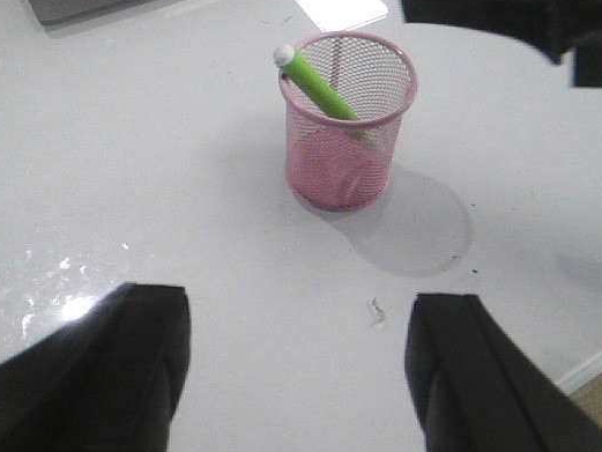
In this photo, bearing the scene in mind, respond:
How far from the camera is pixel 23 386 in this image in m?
0.078

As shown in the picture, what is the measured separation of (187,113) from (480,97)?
0.251 m

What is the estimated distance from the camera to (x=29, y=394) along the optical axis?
0.076 metres

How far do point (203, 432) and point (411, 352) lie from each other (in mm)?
257

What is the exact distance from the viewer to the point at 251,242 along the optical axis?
15.90 inches

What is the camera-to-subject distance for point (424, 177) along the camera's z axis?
1.439 feet

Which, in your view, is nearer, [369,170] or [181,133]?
[369,170]

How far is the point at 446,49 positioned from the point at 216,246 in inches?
11.44

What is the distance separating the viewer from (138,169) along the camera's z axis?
17.26 inches

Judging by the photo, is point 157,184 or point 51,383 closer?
point 51,383

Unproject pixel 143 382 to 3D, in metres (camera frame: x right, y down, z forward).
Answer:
(-0.023, 0.023, 0.086)

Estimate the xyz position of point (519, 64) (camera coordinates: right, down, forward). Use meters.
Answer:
(0.199, -0.147, 0.511)

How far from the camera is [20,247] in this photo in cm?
39.9

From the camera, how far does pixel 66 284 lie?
38.4cm

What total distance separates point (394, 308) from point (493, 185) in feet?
0.440

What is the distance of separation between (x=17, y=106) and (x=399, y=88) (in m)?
0.317

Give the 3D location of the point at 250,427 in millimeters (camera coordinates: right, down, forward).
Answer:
(-29, 116, 337)

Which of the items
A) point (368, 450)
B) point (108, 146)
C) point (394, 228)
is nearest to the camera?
point (368, 450)

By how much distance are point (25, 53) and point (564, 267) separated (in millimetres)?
480

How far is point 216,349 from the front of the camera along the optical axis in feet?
1.187

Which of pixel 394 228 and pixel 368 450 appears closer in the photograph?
pixel 368 450

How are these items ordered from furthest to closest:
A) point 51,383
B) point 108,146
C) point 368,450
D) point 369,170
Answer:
point 108,146 → point 369,170 → point 368,450 → point 51,383

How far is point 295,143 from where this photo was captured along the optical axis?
38.1cm
